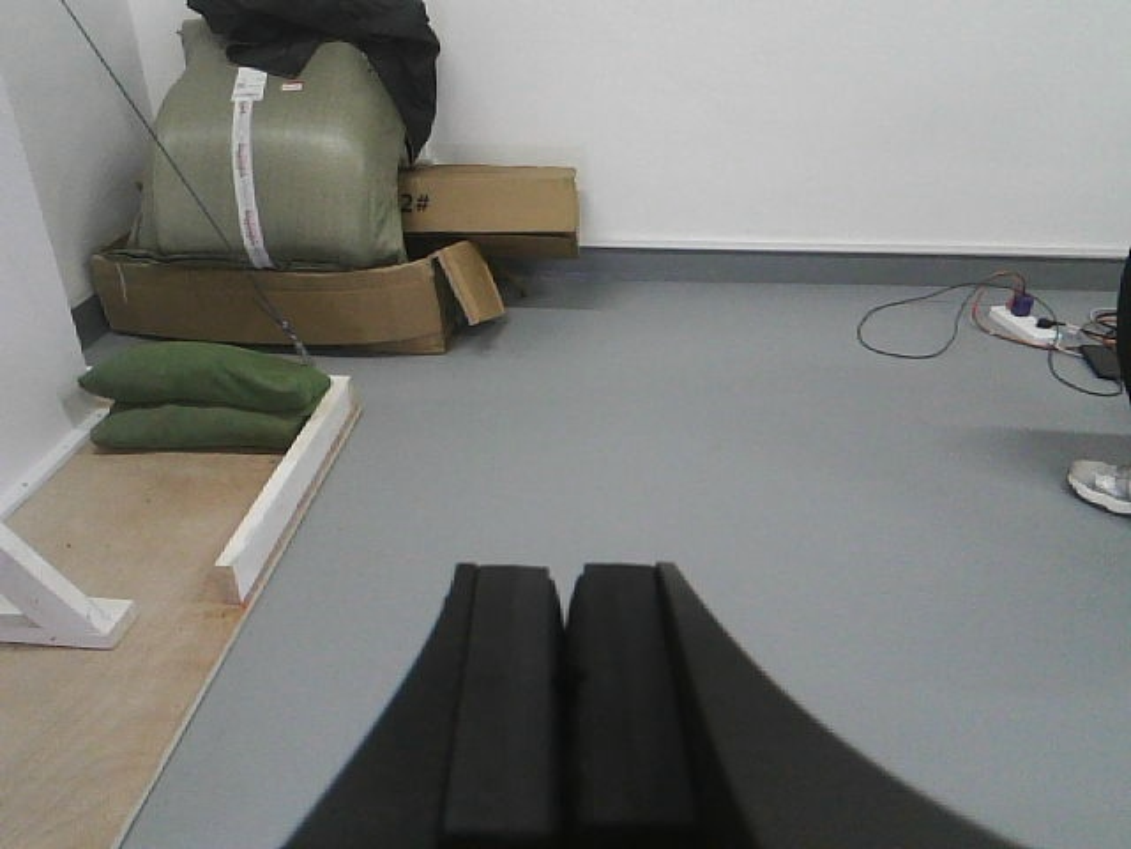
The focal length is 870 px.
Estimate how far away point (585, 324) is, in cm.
244.0
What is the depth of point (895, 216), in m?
2.569
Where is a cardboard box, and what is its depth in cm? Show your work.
Position in the image: (407, 308)
Opposite edges: (104, 306), (499, 296)
Size in pixels = sqrt((499 - 104)^2 + (306 - 296)^2) = 395 px
Actual size: about 101.3 cm
Distance from the camera = focal length * actual size / size in pixels = 870 * 101.3 / 395 = 223.1 cm
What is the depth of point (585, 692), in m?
0.109
